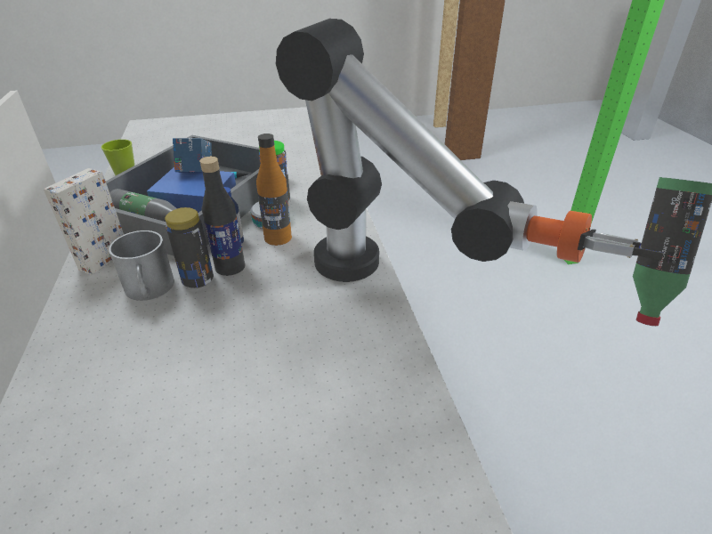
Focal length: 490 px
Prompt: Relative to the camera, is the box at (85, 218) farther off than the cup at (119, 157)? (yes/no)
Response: no

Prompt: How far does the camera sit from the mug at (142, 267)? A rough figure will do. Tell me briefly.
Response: Approximately 867 mm.

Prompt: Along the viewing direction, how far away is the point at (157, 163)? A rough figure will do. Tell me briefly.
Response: Approximately 1248 mm.

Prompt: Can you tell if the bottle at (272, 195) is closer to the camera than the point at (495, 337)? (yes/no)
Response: yes

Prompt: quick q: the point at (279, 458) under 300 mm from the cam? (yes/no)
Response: no

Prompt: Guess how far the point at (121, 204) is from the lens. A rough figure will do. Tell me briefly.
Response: Roughly 1097 mm from the viewpoint.

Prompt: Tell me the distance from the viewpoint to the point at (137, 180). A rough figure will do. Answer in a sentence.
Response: It's 1204 mm away.

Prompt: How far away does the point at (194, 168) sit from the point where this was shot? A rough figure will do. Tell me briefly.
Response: 1155 mm from the camera.

